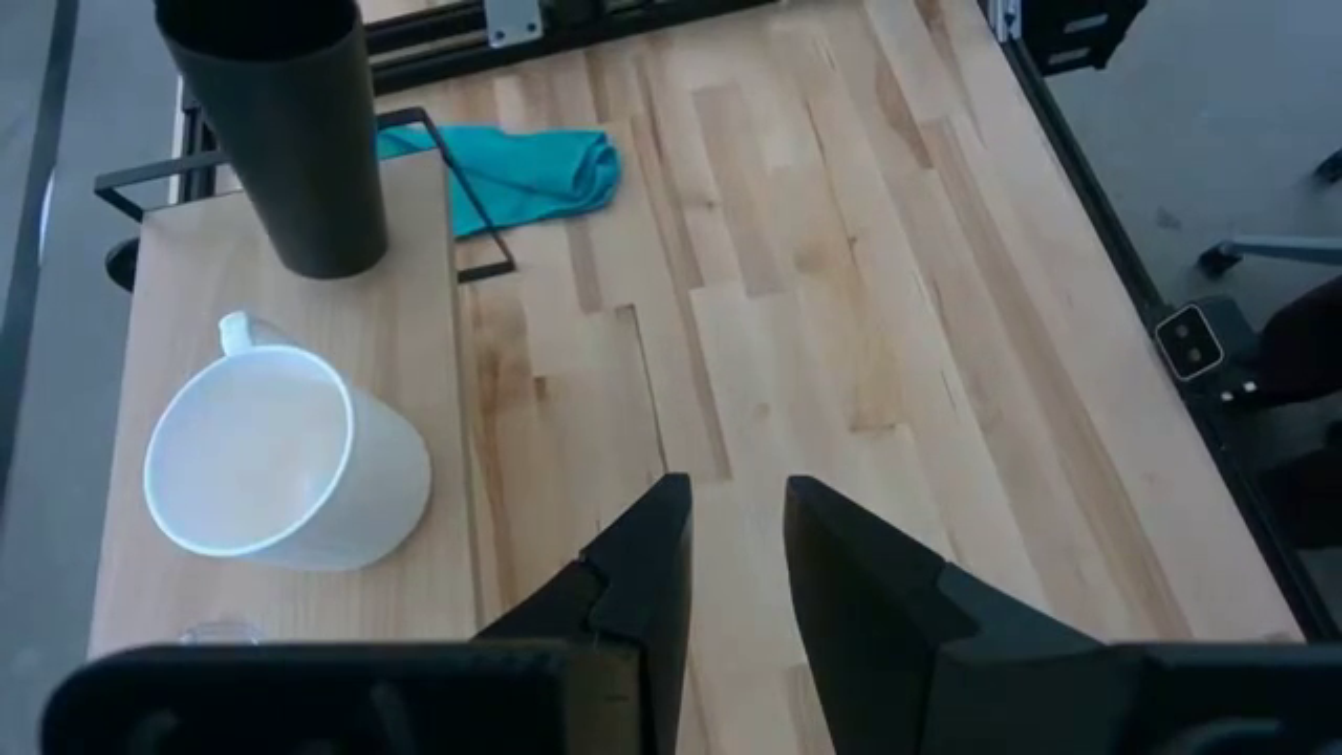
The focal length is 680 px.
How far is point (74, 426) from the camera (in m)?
1.521
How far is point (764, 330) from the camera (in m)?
0.524
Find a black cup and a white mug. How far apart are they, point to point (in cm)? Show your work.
Black cup: at (294, 145), depth ~ 29.8 cm
White mug: at (275, 462), depth ~ 30.8 cm
Offset in the image plane ~ 14.2 cm
Depth offset = 30.8 - 29.8 = 1.0 cm
Straight-line distance = sqrt(offset in the image plane**2 + depth offset**2) = sqrt(14.2**2 + 1.0**2) = 14.2 cm
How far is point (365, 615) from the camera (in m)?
0.328
